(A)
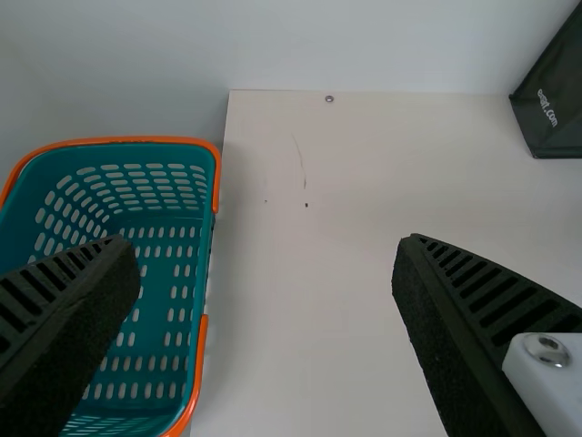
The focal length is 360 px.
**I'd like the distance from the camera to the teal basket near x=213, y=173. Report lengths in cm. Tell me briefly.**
44 cm from the camera.

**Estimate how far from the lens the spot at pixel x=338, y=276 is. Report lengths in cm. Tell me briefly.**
It's roughly 45 cm from the lens.

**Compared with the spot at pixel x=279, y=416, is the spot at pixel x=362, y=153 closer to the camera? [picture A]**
No.

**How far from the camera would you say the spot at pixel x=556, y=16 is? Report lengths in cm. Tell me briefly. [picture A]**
Depth: 49 cm.

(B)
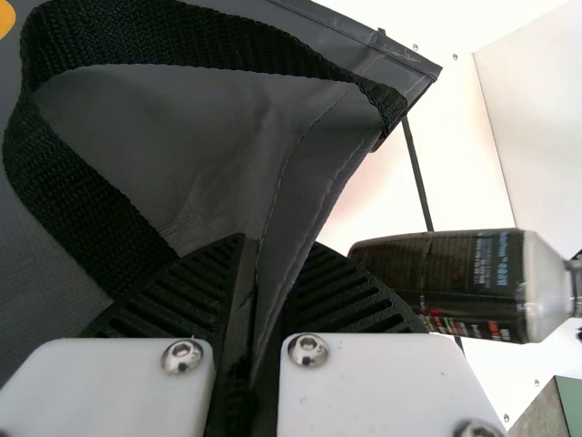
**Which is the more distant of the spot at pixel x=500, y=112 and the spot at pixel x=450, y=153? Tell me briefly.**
The spot at pixel x=500, y=112 is further away.

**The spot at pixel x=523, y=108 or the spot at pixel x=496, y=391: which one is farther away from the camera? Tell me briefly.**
The spot at pixel x=523, y=108 is further away.

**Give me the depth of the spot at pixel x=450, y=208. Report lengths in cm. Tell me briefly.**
The depth is 61 cm.

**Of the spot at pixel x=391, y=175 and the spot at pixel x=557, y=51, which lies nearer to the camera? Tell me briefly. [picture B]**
Closer: the spot at pixel x=391, y=175

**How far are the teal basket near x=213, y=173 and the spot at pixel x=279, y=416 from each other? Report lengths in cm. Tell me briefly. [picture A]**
About 29 cm apart.

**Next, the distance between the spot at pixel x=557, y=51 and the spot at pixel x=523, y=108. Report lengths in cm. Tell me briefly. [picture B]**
It's about 11 cm.

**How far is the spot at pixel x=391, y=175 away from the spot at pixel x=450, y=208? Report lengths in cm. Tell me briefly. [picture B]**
Just about 16 cm.

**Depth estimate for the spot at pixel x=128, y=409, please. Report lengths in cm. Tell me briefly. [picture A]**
The spot at pixel x=128, y=409 sits about 45 cm away.

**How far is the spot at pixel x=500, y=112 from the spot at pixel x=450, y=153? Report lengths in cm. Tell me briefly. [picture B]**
21 cm or so.

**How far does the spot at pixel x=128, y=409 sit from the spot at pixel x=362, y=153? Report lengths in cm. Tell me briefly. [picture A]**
Straight line: 47 cm.

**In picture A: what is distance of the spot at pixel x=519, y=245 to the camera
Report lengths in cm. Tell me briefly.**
I'd say 47 cm.

